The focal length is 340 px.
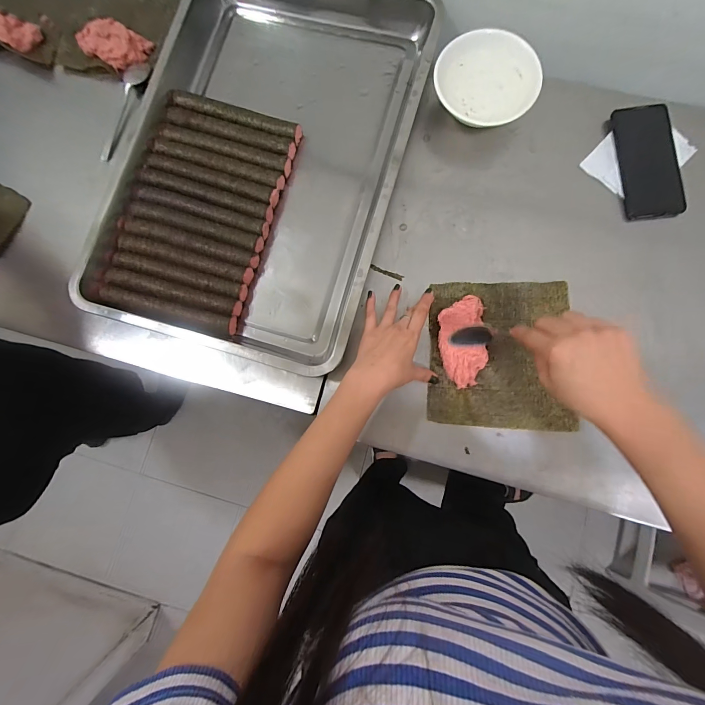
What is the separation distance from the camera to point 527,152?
0.501 m

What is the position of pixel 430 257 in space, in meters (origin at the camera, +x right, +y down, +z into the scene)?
(0.113, -0.139, 0.490)

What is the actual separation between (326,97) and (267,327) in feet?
1.230

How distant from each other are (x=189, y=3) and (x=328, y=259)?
43.8 centimetres

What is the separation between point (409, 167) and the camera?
1.683 feet

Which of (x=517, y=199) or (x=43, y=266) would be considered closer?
(x=517, y=199)

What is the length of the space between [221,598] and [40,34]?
84.8 centimetres

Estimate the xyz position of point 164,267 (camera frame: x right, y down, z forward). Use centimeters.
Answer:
(-26.2, -11.8, 47.0)

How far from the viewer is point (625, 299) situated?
45.9cm

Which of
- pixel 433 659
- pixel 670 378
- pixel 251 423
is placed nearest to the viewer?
pixel 433 659

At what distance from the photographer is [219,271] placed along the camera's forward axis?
1.546 ft

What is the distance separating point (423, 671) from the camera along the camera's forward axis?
151 millimetres

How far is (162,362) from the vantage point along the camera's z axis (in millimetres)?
469

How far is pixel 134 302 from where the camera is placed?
464 millimetres

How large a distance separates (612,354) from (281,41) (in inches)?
25.78

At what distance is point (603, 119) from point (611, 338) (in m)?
0.432

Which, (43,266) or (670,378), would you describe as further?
(43,266)

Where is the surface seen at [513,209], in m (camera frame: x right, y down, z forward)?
(0.232, -0.205, 0.485)

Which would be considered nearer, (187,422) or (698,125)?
(698,125)

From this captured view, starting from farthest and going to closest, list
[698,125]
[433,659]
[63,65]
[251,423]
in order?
[251,423]
[63,65]
[698,125]
[433,659]

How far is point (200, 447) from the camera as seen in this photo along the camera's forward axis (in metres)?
1.390

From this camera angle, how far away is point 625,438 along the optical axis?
0.917ft

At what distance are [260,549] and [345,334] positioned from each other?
0.813 feet
